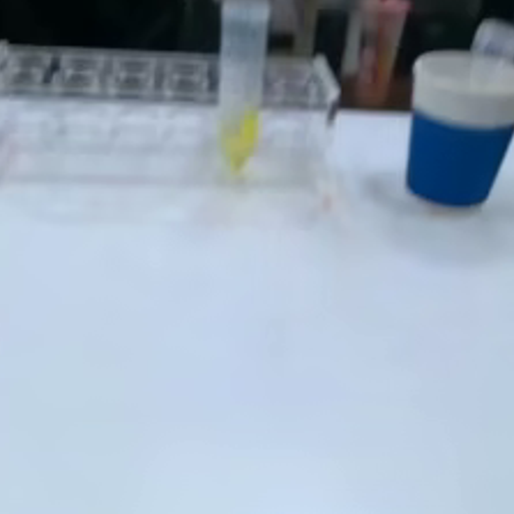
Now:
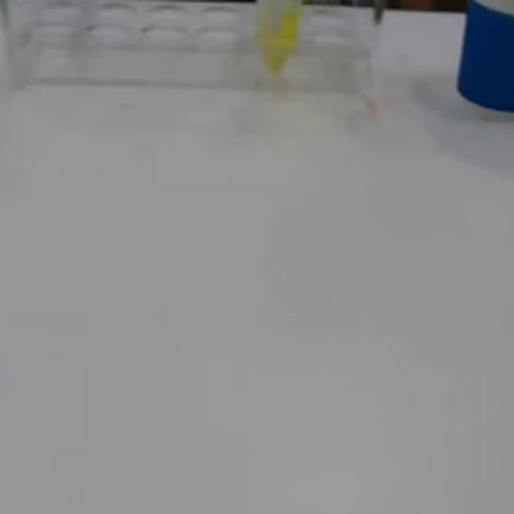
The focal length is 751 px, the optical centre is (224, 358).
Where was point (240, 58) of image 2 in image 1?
[203, 158]
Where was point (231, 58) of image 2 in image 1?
[195, 156]
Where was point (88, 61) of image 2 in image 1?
[60, 158]
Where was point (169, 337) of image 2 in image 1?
[136, 422]
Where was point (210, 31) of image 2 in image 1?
[176, 130]
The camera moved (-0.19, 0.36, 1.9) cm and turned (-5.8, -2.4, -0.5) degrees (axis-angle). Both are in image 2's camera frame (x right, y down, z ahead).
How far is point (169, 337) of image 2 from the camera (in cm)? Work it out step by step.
Same point in image 1: (136, 422)
Lens distortion: small
Without the rotation = (136, 422) rotated by (5.8, 2.4, 0.5) degrees = (168, 345)
Shift in y = 345 − 337 = 8 px, too small to triangulate
Depth by eye ≈ 32.7 cm
